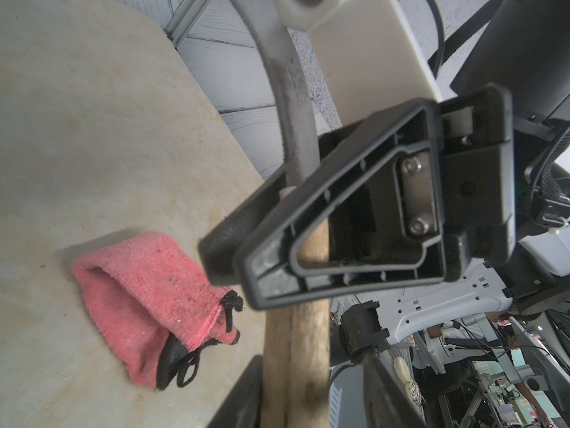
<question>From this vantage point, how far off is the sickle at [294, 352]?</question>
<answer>7.1 cm</answer>
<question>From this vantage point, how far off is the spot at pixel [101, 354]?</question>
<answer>23.1 cm</answer>
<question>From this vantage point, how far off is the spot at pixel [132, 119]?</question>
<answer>39.8 cm</answer>
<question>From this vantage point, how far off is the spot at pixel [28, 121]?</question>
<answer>28.6 cm</answer>
